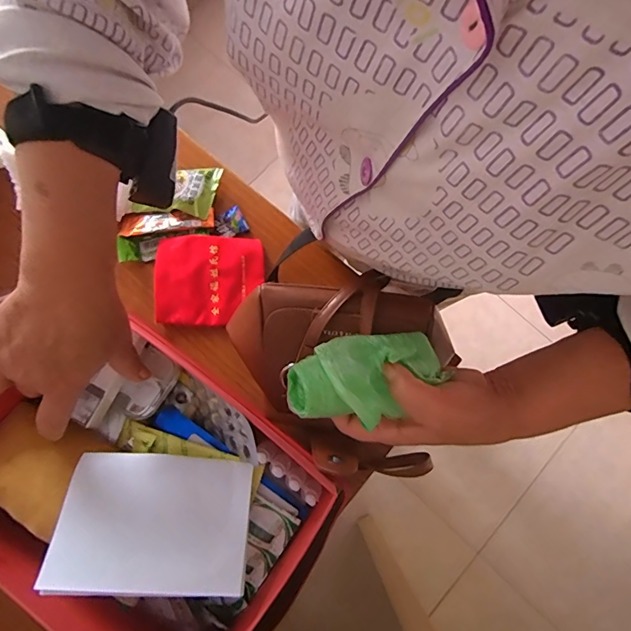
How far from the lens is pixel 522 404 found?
1.011 ft

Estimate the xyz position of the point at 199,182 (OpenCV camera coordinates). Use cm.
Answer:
(-13.0, -14.9, 48.3)

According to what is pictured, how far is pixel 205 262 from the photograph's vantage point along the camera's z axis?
477 millimetres

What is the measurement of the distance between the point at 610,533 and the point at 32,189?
1.493 metres

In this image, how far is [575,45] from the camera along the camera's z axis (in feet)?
0.479

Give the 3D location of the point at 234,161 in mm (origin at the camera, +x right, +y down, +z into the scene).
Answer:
(-242, -461, 1293)

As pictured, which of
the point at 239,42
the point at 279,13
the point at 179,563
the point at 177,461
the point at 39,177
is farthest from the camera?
the point at 177,461

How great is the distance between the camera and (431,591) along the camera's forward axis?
1.114 metres

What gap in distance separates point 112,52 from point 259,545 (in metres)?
0.393

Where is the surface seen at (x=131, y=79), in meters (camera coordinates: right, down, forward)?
(-0.119, -0.153, 0.279)

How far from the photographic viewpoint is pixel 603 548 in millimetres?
1171

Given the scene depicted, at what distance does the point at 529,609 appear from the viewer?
1.138 meters

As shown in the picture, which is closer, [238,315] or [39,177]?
[39,177]

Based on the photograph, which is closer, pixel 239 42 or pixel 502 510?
pixel 239 42

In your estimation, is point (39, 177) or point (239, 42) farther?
point (39, 177)

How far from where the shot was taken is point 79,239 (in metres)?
0.288

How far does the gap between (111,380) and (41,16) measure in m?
0.271

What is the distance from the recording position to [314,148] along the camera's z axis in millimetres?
304

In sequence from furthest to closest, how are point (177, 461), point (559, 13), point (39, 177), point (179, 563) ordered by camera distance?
point (177, 461), point (179, 563), point (39, 177), point (559, 13)

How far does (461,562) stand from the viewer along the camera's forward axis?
114.3cm

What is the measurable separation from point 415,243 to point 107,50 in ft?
0.733

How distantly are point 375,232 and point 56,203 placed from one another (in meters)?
0.209

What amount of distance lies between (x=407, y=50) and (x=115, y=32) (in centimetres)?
18.9
